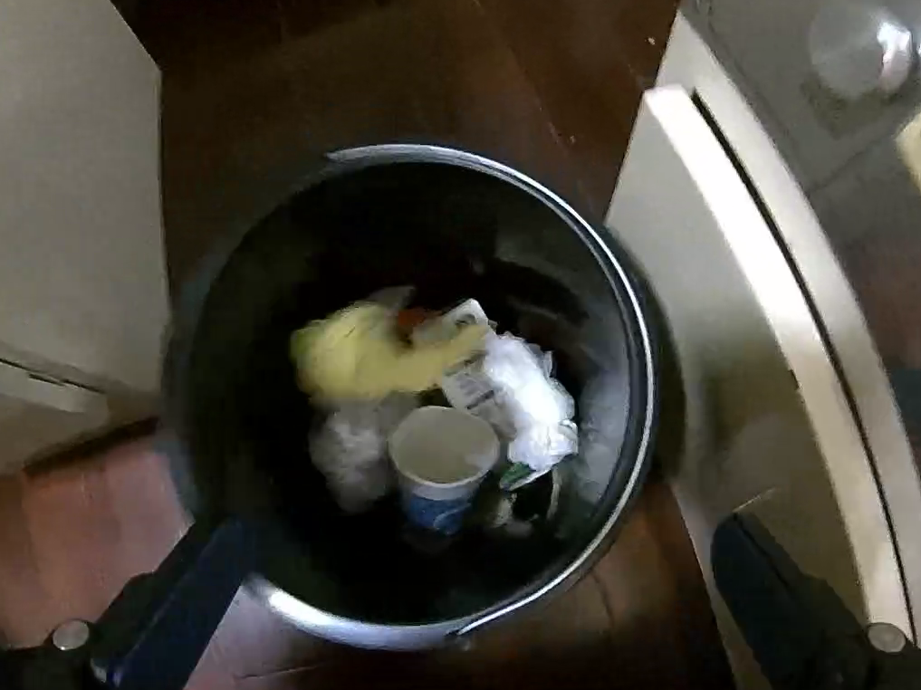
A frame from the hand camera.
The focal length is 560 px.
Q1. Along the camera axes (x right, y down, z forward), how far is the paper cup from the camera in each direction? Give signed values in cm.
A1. [-2.2, 6.4, 35.2]

